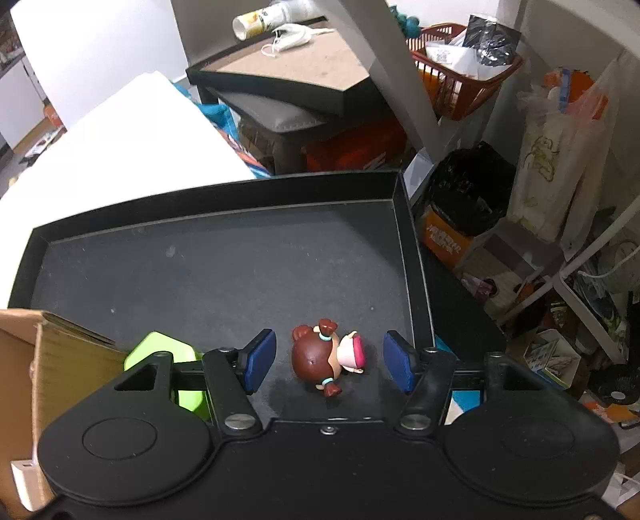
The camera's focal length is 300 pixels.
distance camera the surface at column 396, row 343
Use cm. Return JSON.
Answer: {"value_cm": 11.1}
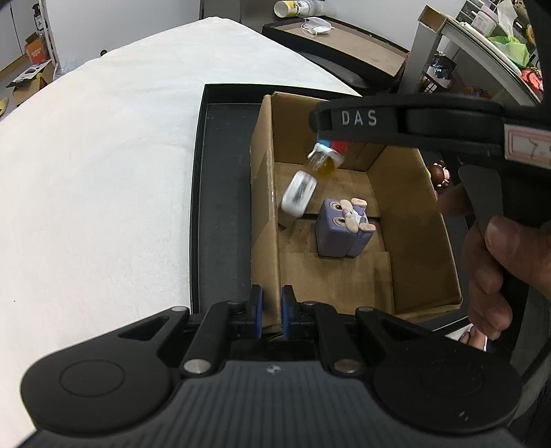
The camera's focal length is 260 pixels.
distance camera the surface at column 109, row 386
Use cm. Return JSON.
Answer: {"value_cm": 4.5}
